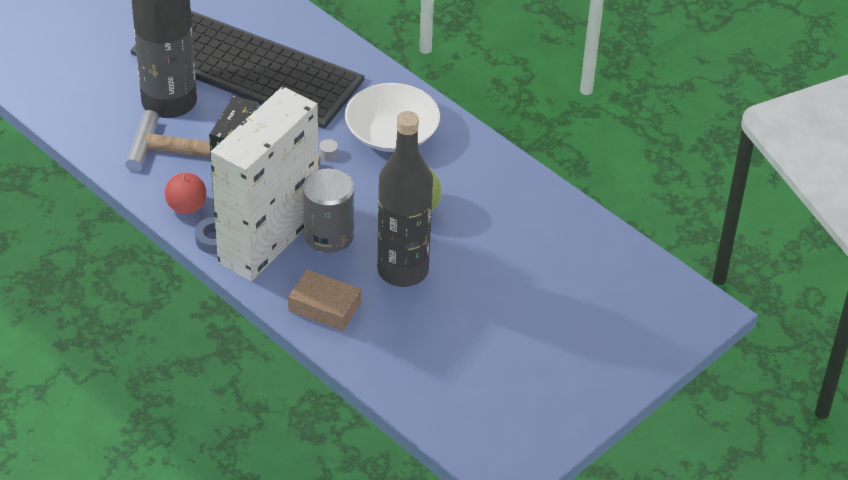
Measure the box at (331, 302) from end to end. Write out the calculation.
Real span ≈ 9.4 cm
Edges: (294, 288), (355, 311)
Span in pixels = √((355 - 294)² + (311 - 288)²) = 65 px
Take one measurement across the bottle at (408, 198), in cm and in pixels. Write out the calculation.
Real span ≈ 7.4 cm
Edges: (378, 197), (431, 200)
Span in pixels = √((431 - 378)² + (200 - 197)²) = 53 px
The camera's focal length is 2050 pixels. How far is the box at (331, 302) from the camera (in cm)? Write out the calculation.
Depth = focal length × real span / span in pixels = 2050 × 9.4 / 65 = 296.5 cm
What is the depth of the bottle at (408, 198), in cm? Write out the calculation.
Depth = focal length × real span / span in pixels = 2050 × 7.4 / 53 = 286.2 cm
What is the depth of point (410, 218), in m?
2.873
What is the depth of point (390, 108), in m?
3.223
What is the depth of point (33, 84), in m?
3.249
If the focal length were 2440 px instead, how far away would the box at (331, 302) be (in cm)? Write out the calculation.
Depth = focal length × real span / span in pixels = 2440 × 9.4 / 65 = 352.9 cm
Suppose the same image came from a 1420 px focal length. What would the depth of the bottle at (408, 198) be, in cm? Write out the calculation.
Depth = focal length × real span / span in pixels = 1420 × 7.4 / 53 = 198.3 cm
